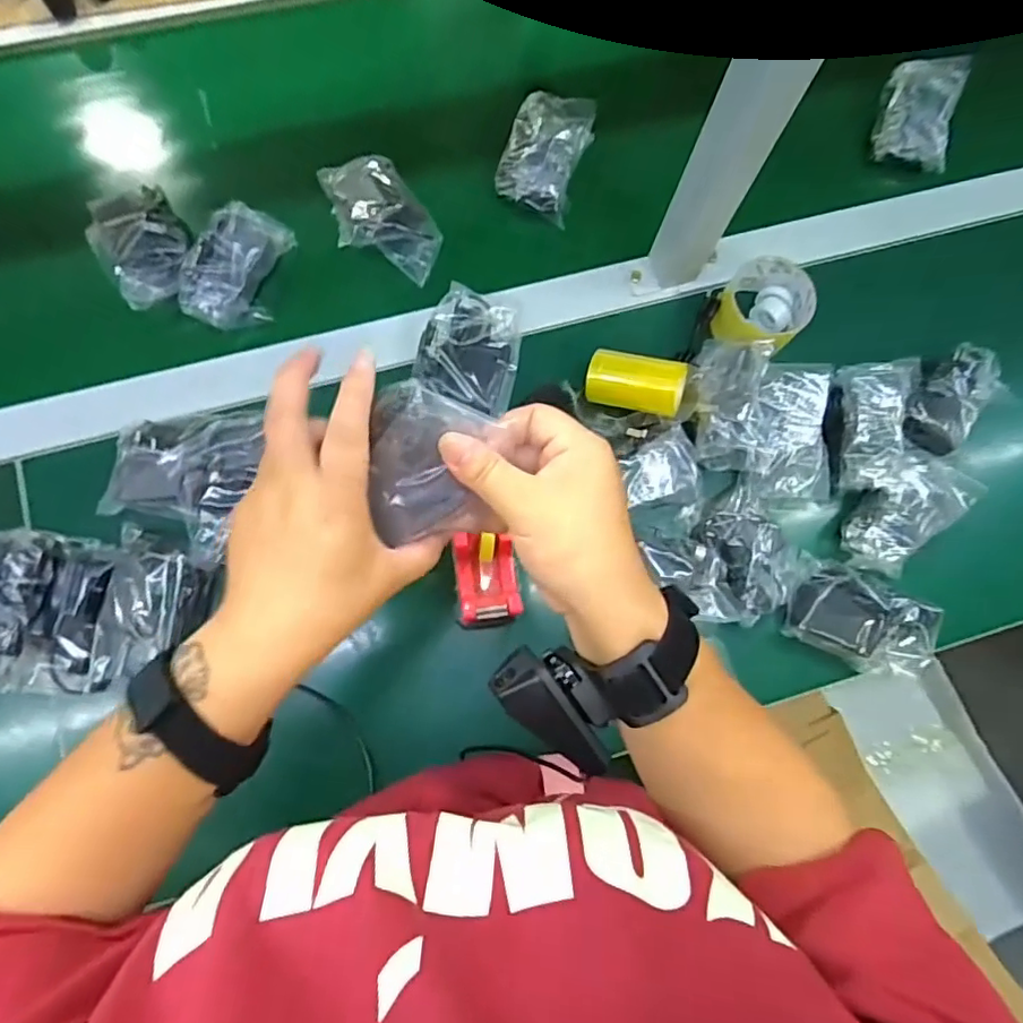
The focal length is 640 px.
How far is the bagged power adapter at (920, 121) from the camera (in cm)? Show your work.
Edge pixels: (952, 55), (922, 172)
Real size: about 13.5 cm
Size in the image = sqrt((952 - 922)^2 + (172 - 55)^2) = 121 px
Distance = focal length * real size / size in the image = 640 * 13.5 / 121 = 71.4 cm
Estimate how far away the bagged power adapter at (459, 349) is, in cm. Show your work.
Edge pixels: (424, 327), (517, 370)
Real size: about 9.7 cm
Size in the image = sqrt((517 - 424)^2 + (370 - 327)^2) = 102 px
Distance = focal length * real size / size in the image = 640 * 9.7 / 102 = 60.9 cm
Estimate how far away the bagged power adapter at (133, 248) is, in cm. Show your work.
Edge pixels: (115, 195), (173, 298)
Real size: about 11.7 cm
Size in the image = sqrt((173 - 115)^2 + (298 - 195)^2) = 118 px
Distance = focal length * real size / size in the image = 640 * 11.7 / 118 = 63.5 cm
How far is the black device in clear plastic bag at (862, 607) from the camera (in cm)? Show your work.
Edge pixels: (789, 594), (934, 651)
Real size: about 14.0 cm
Size in the image = sqrt((934 - 789)^2 + (651 - 594)^2) = 156 px
Distance = focal length * real size / size in the image = 640 * 14.0 / 156 = 57.4 cm
